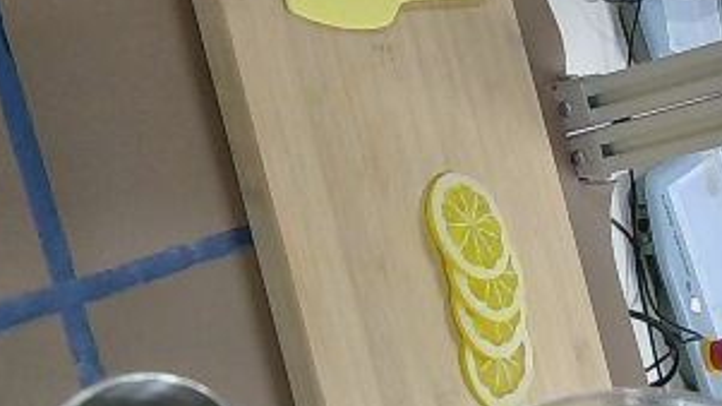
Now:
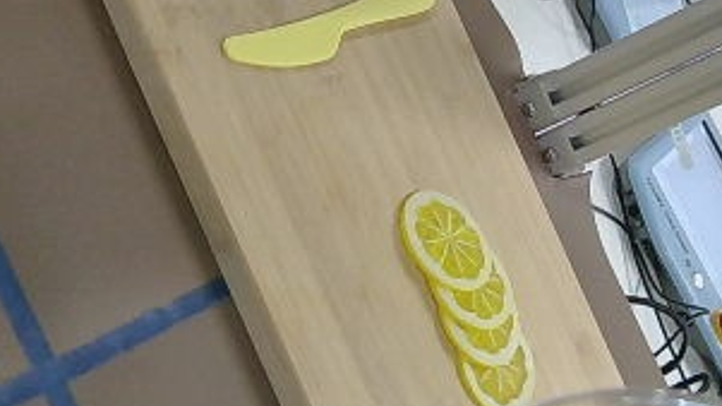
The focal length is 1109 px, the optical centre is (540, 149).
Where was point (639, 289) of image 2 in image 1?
[636, 304]
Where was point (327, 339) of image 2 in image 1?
[340, 305]
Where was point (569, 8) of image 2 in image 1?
[612, 14]
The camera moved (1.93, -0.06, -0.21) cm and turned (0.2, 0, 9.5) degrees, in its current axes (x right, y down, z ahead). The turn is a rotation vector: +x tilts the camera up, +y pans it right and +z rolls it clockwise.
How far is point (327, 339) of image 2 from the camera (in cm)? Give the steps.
Match in image 1: (340, 305)
Lens distortion: small
With the camera's turn undone = (340, 305) rotated by (-0.2, 0, -9.5) degrees = (369, 340)
Disparity in x = 369 - 327 = 42 px
Pixels from centre = 369 - 540 = -171 px
Depth = (focal length × move right - pixels from centre × move ahead) / disparity = (1109 × 1.93 - (-171) × (-0.21)) / 42 = (2140.37 - 35.91) / 42 = 2104.46 / 42 = 50.1 cm
